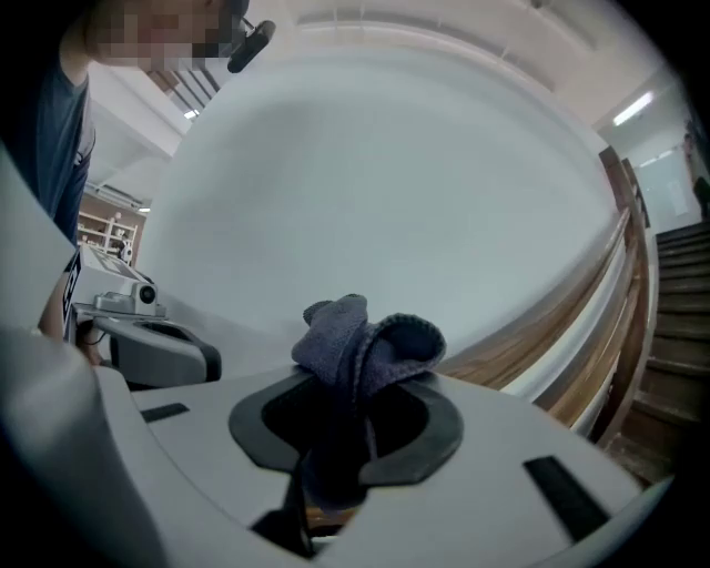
Tell me the distance from the viewpoint to the point at (296,236). Report lengths in mm. Just the number. 252
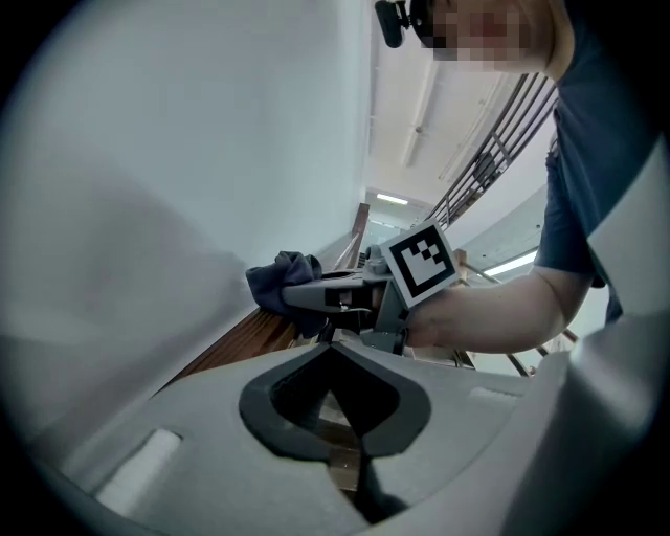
Tell me the distance from the viewpoint to the point at (244,215). Report lengths in mm. Just the number. 179
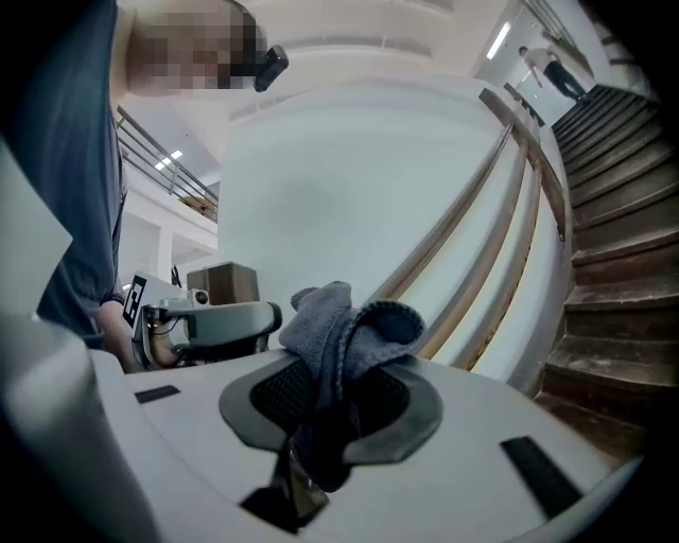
Tell me the distance from the viewpoint to the point at (433,336). Report lengths in mm. Just the number. 393
